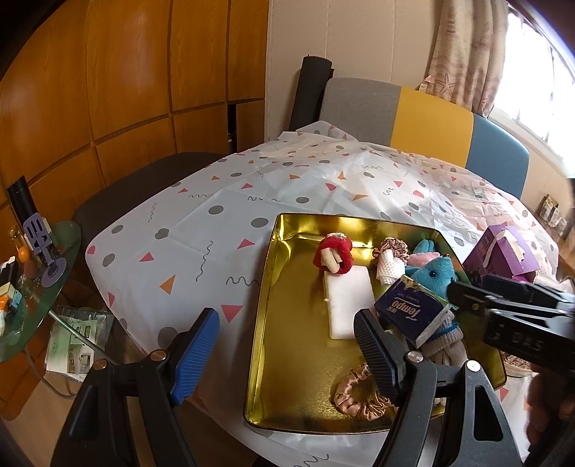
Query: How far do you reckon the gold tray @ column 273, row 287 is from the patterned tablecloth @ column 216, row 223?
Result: 18.5 cm
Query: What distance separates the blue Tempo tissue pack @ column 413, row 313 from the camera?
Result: 18.9 cm
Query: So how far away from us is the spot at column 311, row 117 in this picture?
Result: 102.8 cm
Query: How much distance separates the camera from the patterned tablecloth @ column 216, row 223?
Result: 39.1 cm
